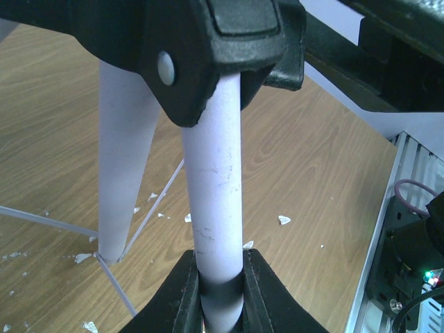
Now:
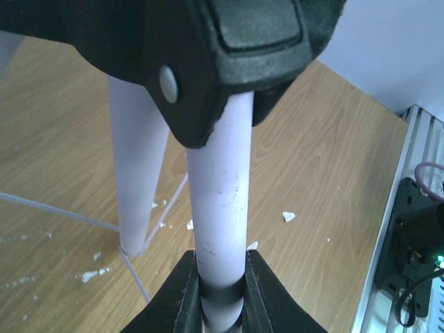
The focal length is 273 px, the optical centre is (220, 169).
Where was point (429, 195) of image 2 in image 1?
[417, 213]
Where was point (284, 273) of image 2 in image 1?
[278, 274]
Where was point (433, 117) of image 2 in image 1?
[419, 144]
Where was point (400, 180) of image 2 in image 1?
[390, 197]
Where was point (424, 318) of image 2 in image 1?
[414, 330]
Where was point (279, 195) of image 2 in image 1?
[275, 199]
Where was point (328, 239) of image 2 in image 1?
[321, 246]
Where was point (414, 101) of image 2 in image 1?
[402, 128]
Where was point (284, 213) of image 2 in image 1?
[279, 216]
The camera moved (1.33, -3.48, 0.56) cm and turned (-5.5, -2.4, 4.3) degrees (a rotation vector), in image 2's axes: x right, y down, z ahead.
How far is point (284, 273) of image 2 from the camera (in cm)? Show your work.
Match in image 1: (278, 274)
Lens distortion: small
Without the rotation = (278, 274) rotated by (5.5, 2.4, -4.3) degrees = (295, 241)
Disparity in y = 241 - 273 = -32 px
Pixels from centre = 241 - 169 = 72 px
Depth = (focal length × move down - pixels from centre × move ahead) / disparity = (273 × (-3.48) - 72 × 0.56) / (-32) = (-950.04 - 40.32) / (-32) = -990.36 / (-32) = 30.9 cm
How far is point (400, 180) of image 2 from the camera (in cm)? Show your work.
Match in image 1: (390, 197)
Lens distortion: small
Without the rotation = (390, 197) rotated by (5.5, 2.4, -4.3) degrees = (406, 158)
Disparity in y = 158 - 180 = -22 px
Pixels from centre = 158 - 169 = -11 px
Depth = (focal length × move down - pixels from centre × move ahead) / disparity = (273 × (-3.48) - (-11) × 0.56) / (-22) = (-950.04 - (-6.16)) / (-22) = -943.88 / (-22) = 42.9 cm
